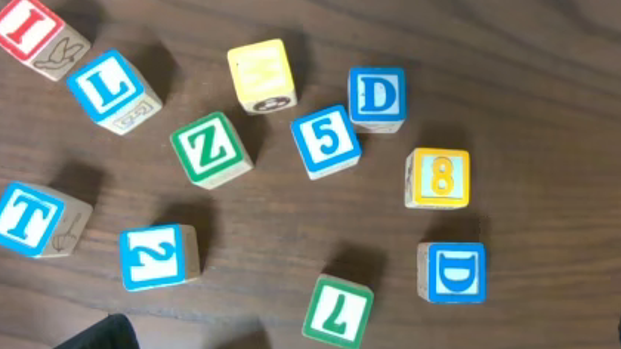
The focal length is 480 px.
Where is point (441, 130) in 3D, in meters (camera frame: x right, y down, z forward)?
(0.081, -0.027, 0.287)

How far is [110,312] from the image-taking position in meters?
0.278

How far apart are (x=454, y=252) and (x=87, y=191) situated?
207mm

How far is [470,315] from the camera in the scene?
0.891 ft

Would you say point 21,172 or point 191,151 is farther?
point 21,172

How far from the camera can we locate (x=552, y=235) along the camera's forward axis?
0.908ft

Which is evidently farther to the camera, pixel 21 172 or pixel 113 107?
pixel 21 172

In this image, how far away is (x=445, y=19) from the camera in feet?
0.974

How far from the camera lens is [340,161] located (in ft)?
0.836

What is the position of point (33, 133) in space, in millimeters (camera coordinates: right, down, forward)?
(-156, -23, 293)

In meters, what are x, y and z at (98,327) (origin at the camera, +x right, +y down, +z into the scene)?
(-0.037, 0.027, 0.089)

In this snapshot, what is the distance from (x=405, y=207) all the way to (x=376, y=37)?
0.107 metres

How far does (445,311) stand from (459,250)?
0.047m

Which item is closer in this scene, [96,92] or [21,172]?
[96,92]

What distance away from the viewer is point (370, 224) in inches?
11.05

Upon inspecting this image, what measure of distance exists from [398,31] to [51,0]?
0.209m

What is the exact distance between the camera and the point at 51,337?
27.7cm

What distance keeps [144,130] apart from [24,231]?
7.9 cm

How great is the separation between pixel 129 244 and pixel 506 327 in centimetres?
21.2

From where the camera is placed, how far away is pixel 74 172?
0.289m

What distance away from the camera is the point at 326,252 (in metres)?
0.279
